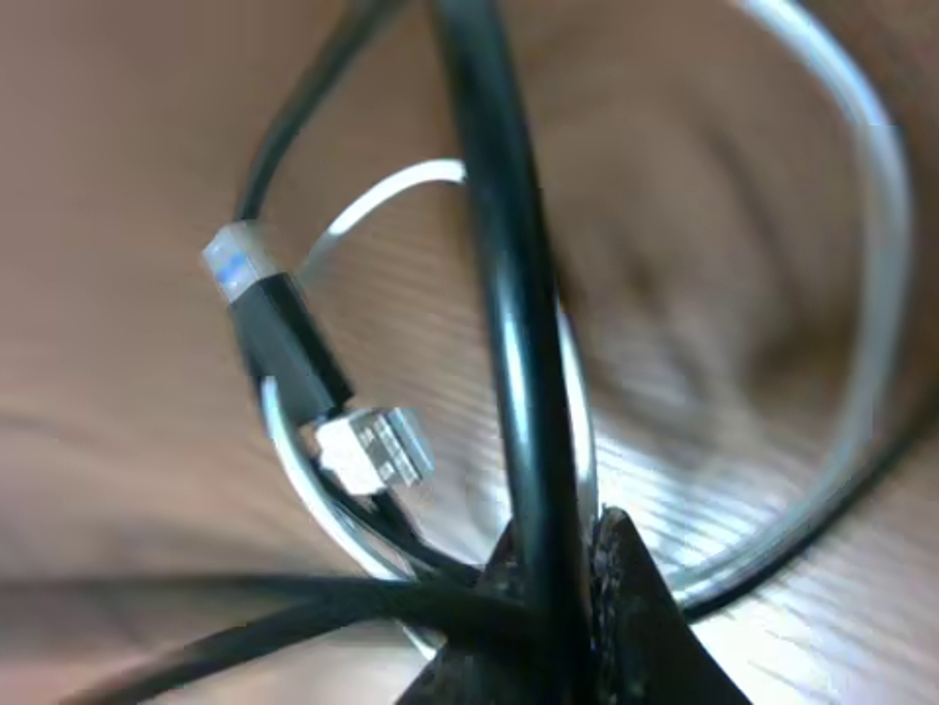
Scanning the photo bottom row first and moving up, which gets encountered earlier, the white plug @ column 376, row 449 or the black plug @ column 272, row 314?
the white plug
If a banner gradually covered the image from the top down, which of the black plug @ column 272, row 314 or the white plug @ column 376, row 449 would be hidden first?
the black plug
